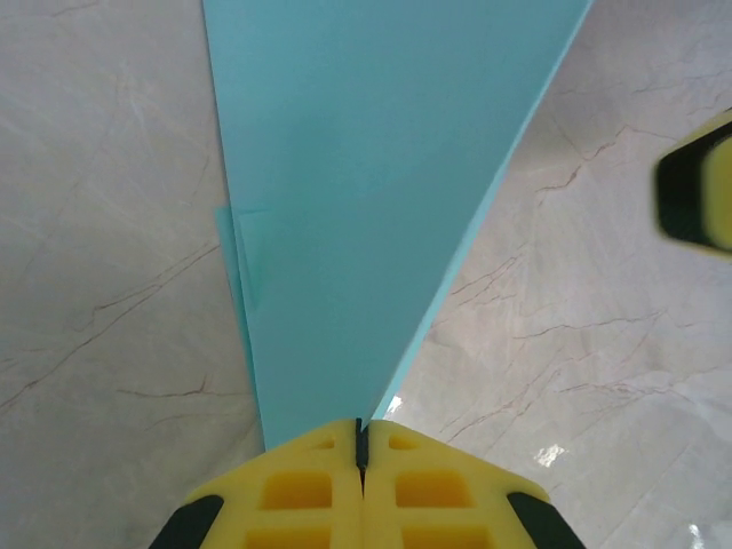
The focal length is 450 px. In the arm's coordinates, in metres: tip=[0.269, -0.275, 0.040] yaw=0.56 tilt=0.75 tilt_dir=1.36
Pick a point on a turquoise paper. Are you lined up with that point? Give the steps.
Turquoise paper: pixel (374, 117)
Spot straight below the gripper: (314, 422)
Error right in the image ≈ 0.017 m
Error up in the image ≈ 0.080 m
Image right, in the arm's axes = (cos(yaw), sin(yaw)) = (cos(0.56), sin(0.56)) = (0.847, 0.531)
Image up, in the arm's axes = (-sin(yaw), cos(yaw)) = (-0.531, 0.847)
Move = error right × image right + error up × image up = 0.017 × (0.847, 0.531) + 0.080 × (-0.531, 0.847) = (-0.028, 0.077) m
Goal = tip + move = (0.269, -0.275) + (-0.028, 0.077) = (0.241, -0.198) m
Length of the move = √((-0.028)² + 0.077²) = 0.082 m
Lined up (within 0.02 m)? 0.082 ≥ 0.02, so no
